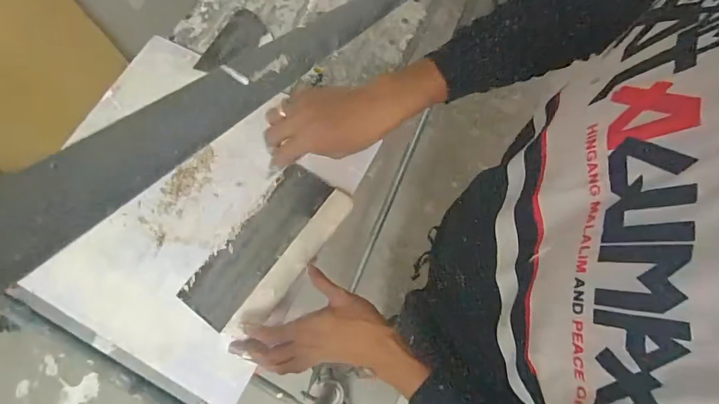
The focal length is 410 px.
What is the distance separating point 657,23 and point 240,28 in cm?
60.4

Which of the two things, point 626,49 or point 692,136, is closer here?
point 692,136

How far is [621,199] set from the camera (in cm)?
25.5

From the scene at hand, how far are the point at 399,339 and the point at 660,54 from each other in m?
0.368

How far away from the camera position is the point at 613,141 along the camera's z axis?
0.876 ft

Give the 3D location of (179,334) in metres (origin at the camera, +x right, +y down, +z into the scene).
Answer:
(-0.232, 0.171, 0.531)

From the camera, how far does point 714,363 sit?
0.189 metres

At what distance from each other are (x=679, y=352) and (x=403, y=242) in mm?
1472

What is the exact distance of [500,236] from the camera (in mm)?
389

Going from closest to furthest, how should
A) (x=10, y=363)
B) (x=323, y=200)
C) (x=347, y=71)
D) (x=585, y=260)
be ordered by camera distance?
(x=585, y=260) < (x=323, y=200) < (x=347, y=71) < (x=10, y=363)

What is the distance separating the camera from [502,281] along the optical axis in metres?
0.375

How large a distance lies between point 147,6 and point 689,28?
2.002 meters

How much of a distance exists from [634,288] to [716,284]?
0.042 meters

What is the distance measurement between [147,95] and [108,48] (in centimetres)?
138.9

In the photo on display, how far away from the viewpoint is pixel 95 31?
167.2cm

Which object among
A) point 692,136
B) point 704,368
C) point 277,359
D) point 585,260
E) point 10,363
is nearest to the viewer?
point 704,368

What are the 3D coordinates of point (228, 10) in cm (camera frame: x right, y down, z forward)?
(-22.6, -33.1, 71.2)

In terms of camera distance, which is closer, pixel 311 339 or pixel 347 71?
pixel 311 339

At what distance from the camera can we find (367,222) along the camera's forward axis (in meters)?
1.581

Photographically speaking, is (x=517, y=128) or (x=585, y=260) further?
(x=517, y=128)

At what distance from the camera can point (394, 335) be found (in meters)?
0.485

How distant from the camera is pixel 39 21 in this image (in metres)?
1.518

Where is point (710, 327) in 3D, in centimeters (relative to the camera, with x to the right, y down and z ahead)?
(16.5, 5.9, 19.3)
